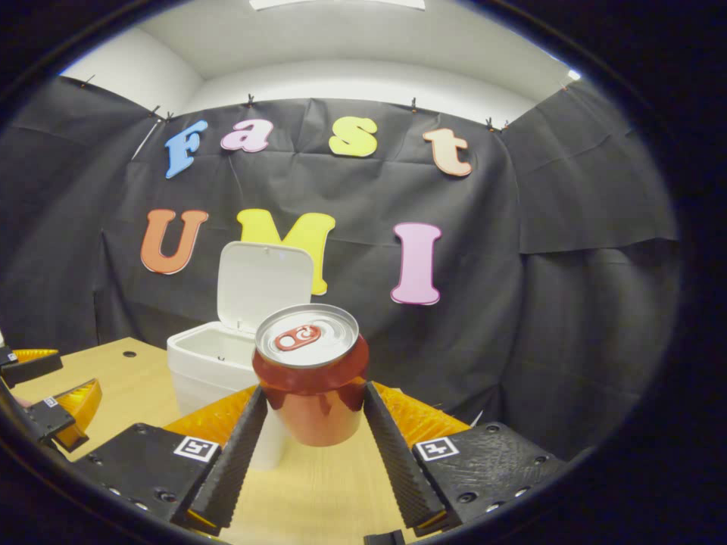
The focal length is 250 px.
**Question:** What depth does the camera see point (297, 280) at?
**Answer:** 448 mm

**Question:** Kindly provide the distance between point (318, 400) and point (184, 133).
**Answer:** 1357 mm

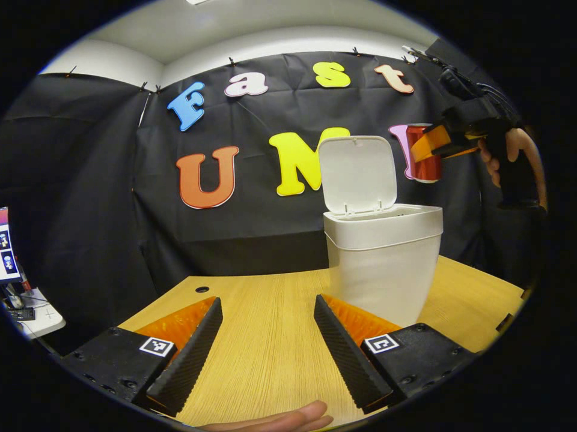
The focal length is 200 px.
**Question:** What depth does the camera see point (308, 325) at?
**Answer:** 350 mm

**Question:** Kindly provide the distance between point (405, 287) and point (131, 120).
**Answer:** 1186 mm

